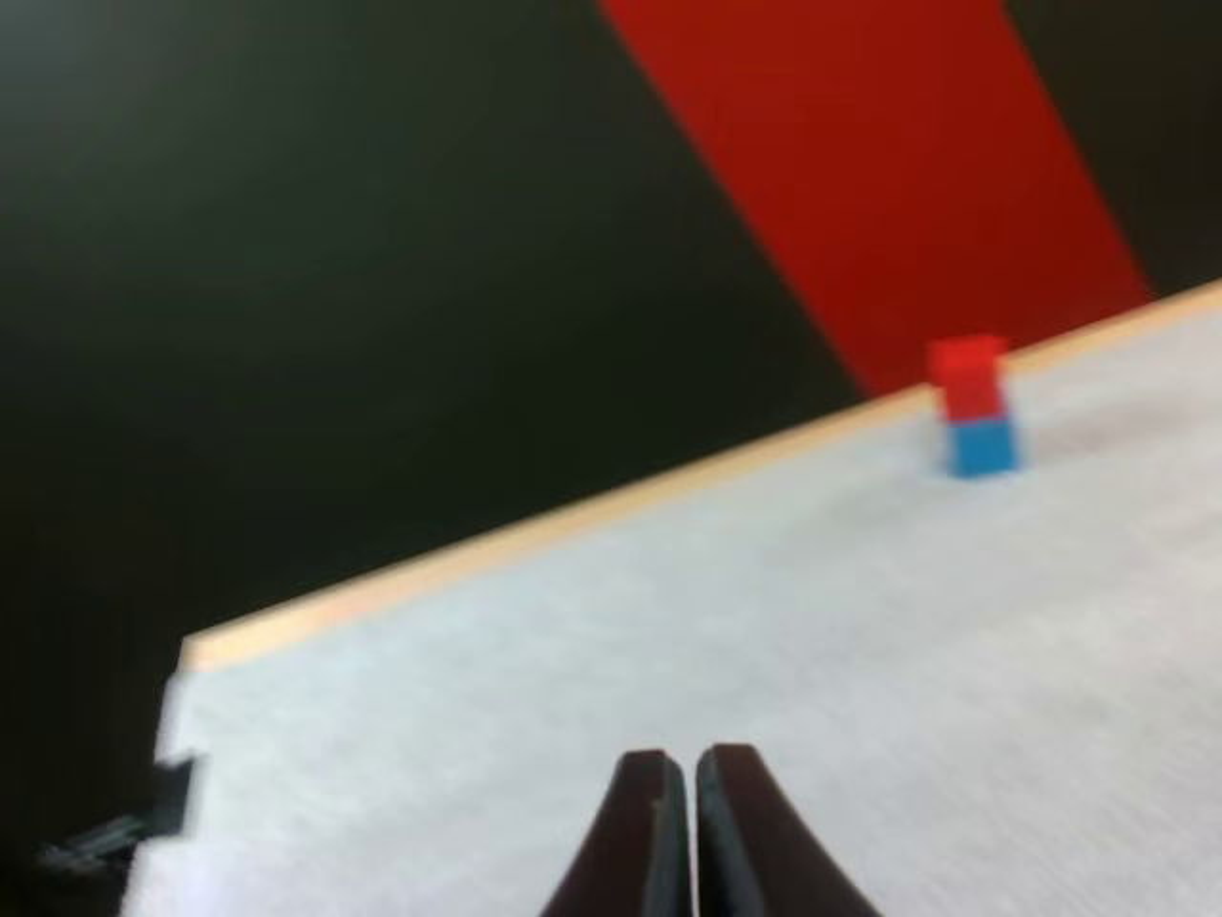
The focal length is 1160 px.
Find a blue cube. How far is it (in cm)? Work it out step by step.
Location: (982, 444)
Opposite edges: (952, 452), (1014, 442)
Size in the image = sqrt((1014 - 952)**2 + (452 - 442)**2) = 63 px
Actual size ~ 3.6 cm
Distance from the camera = focal length * actual size / size in the image = 1160 * 3.6 / 63 = 66.3 cm
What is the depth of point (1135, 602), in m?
0.58
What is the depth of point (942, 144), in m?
1.05
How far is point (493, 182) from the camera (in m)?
0.97
